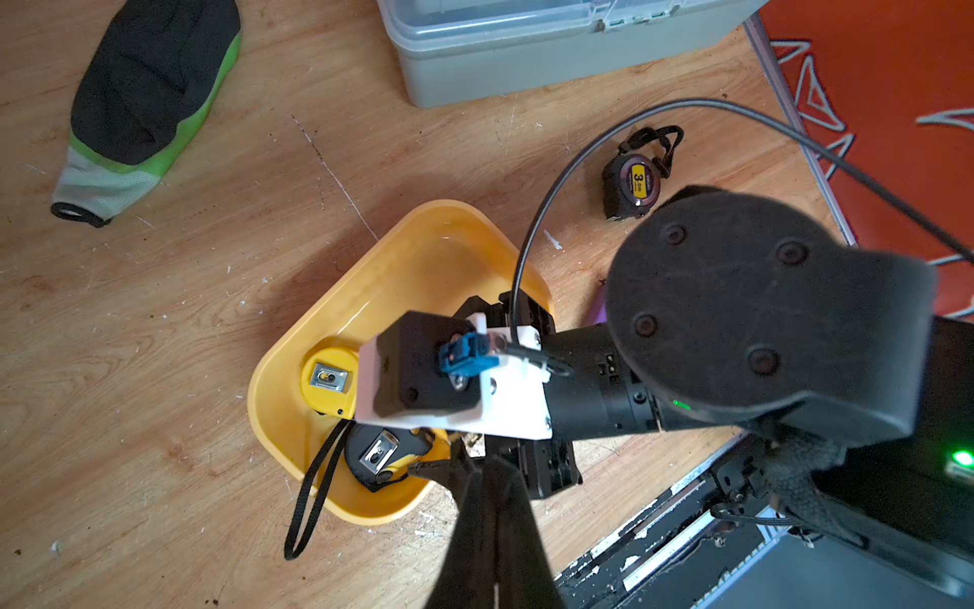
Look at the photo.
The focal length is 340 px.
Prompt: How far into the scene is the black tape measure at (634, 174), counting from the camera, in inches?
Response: ~14.5 in

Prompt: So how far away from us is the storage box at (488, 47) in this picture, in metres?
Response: ~0.282 m

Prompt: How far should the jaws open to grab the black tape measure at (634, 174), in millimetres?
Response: ~58 mm

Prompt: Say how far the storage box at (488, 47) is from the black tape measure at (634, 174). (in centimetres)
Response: ~19.2 cm

